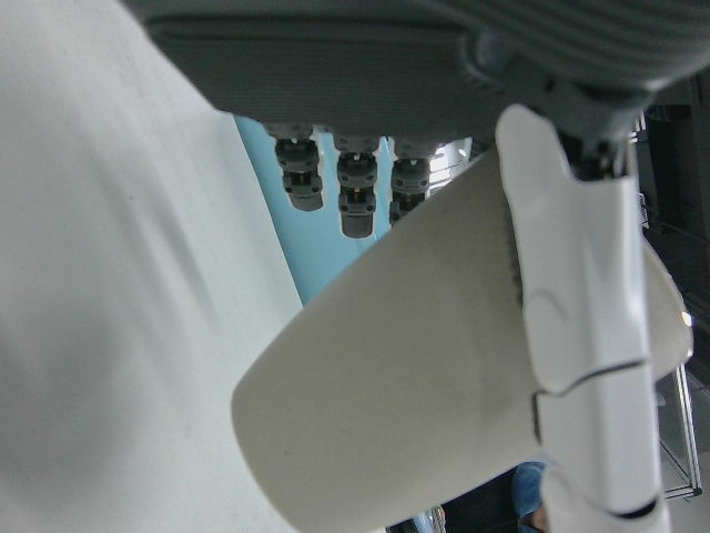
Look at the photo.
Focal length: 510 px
[request] Is point (585,410) more in the foreground than point (97,405)?
a) Yes b) No
[reply] a
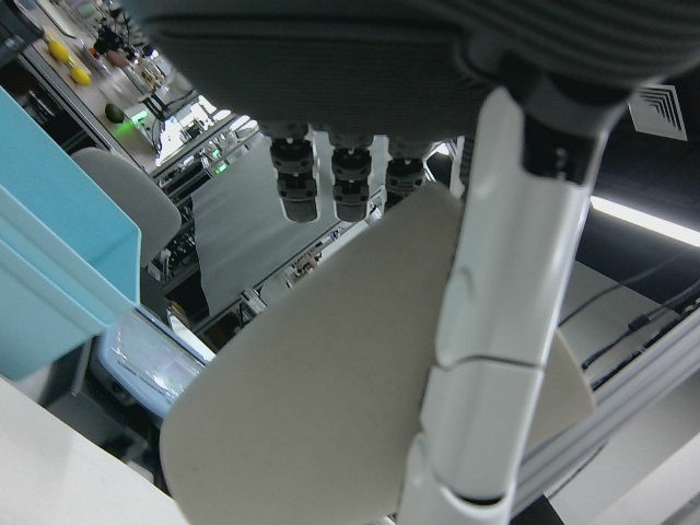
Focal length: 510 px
[request] Is point (294,474) more in the foreground than point (307,159)?
a) No b) Yes
[reply] b
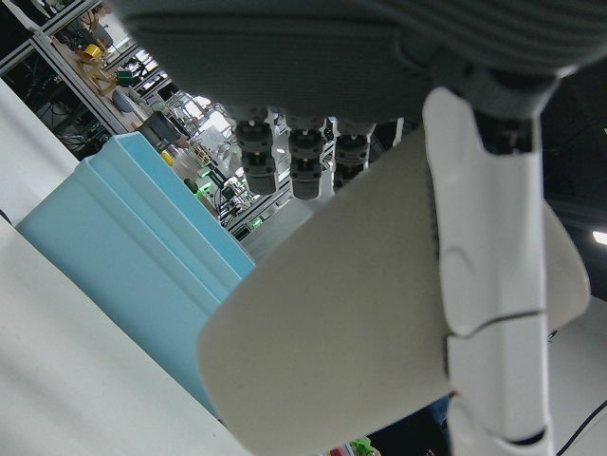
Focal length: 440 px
[request] Is point (499,89) more in the foreground than point (119,231)?
a) Yes b) No
[reply] a
